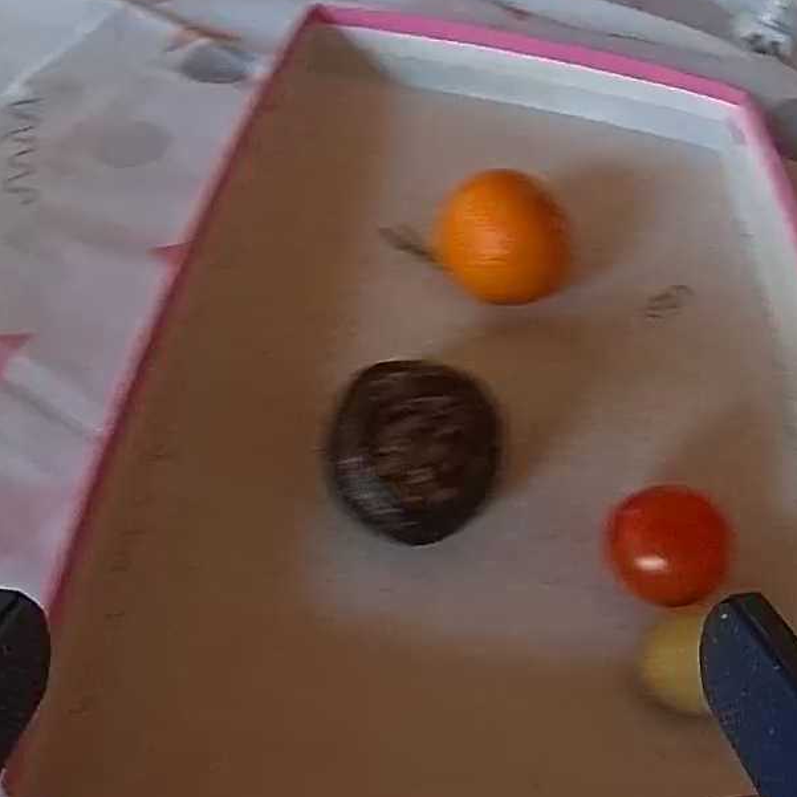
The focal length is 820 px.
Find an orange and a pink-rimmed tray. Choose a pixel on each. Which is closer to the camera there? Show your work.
Orange: pixel (500, 235), depth ≈ 22.1 cm
Pink-rimmed tray: pixel (295, 696), depth ≈ 16.3 cm
Comparison: 16.3 < 22.1
Closer: pink-rimmed tray
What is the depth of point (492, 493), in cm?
20.2
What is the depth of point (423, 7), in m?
0.366
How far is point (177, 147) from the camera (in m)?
0.290
